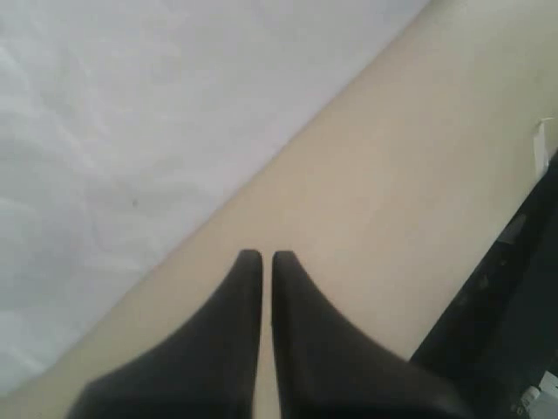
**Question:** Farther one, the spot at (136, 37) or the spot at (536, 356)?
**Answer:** The spot at (536, 356)

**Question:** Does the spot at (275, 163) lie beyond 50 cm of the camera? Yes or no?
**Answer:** No

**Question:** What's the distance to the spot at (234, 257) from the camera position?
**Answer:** 23 cm

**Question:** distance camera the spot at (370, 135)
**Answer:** 28 cm

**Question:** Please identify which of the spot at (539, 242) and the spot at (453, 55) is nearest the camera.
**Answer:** The spot at (453, 55)

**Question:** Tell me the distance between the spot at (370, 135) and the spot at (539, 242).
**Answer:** 25 cm

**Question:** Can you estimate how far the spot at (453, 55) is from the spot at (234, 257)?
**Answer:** 22 cm

